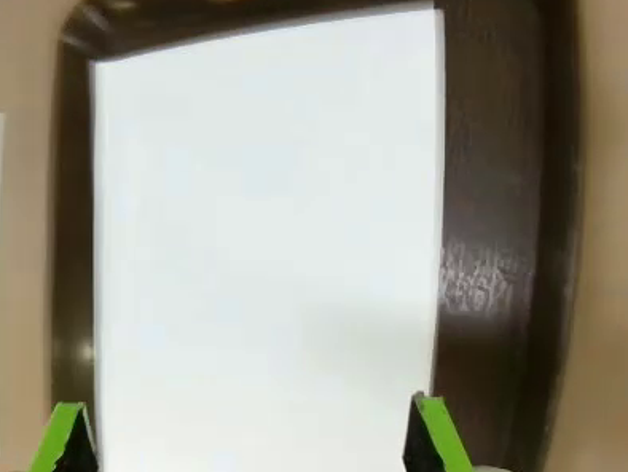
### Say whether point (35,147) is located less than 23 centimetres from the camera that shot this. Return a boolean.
False

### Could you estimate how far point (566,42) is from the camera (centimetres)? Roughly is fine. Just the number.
19

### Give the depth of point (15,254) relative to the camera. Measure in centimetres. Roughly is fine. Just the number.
38

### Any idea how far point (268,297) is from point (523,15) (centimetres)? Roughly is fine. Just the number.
17

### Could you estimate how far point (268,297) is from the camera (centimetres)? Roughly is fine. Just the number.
27

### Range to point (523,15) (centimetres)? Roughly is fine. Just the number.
21

